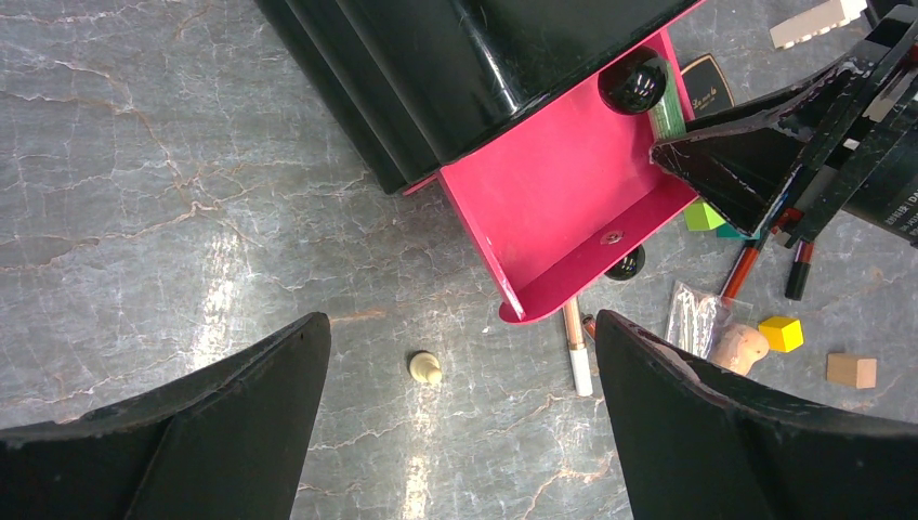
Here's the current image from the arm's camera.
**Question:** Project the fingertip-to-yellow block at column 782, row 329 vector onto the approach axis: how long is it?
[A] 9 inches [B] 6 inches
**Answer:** B

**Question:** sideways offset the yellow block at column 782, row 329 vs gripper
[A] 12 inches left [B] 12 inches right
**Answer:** B

